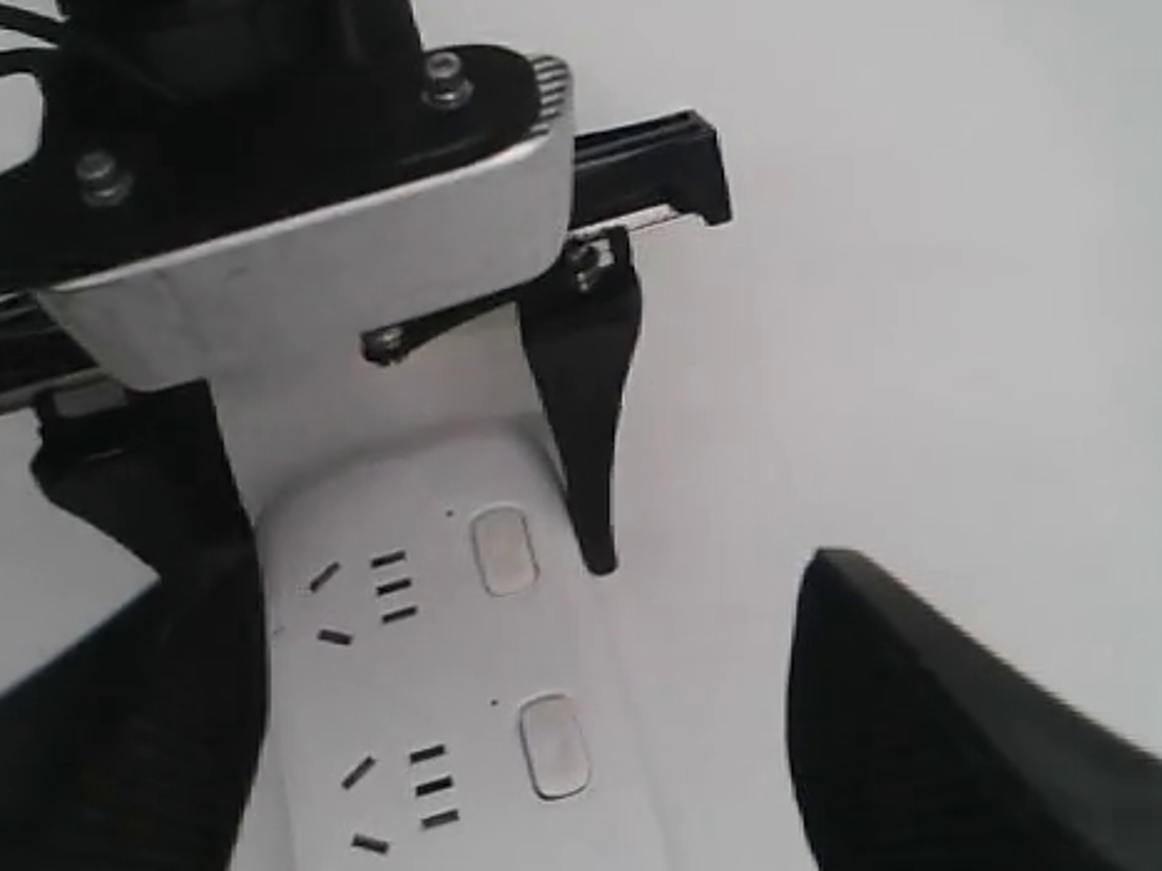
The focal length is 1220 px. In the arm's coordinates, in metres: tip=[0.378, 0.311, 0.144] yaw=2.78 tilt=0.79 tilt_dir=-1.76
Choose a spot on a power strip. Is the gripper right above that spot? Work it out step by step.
Power strip: at (478, 839)
Where the gripper would land: (619, 803)
Offset right in the image ≈ -0.029 m
Offset up in the image ≈ -0.007 m
Image right, in the arm's axes = (cos(yaw), sin(yaw)) = (cos(2.78), sin(2.78)) = (-0.935, 0.354)
Image up, in the arm's axes = (-sin(yaw), cos(yaw)) = (-0.354, -0.935)
Move = offset right × image right + offset up × image up = -0.029 × (-0.935, 0.354) + (-0.007) × (-0.354, -0.935) = (0.030, -0.004) m
Target = tip + move = (0.378, 0.311) + (0.030, -0.004) = (0.408, 0.307) m
Distance to move = √(0.030² + (-0.004)²) = 0.030 m
Lined up (within 0.02 m)? 0.030 ≥ 0.02, so no
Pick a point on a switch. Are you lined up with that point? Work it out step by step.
Switch: at (551, 727)
Where the gripper would land: (619, 803)
Offset right in the image ≈ -0.014 m
Offset up in the image ≈ 0.015 m
Image right, in the arm's axes = (cos(yaw), sin(yaw)) = (cos(2.78), sin(2.78)) = (-0.935, 0.354)
Image up, in the arm's axes = (-sin(yaw), cos(yaw)) = (-0.354, -0.935)
Move = offset right × image right + offset up × image up = -0.014 × (-0.935, 0.354) + 0.015 × (-0.354, -0.935) = (0.008, -0.019) m
Target = tip + move = (0.378, 0.311) + (0.008, -0.019) = (0.386, 0.292) m
Distance to move = √(0.008² + (-0.019)²) = 0.021 m
Lined up (within 0.02 m)? 0.021 ≥ 0.02, so no
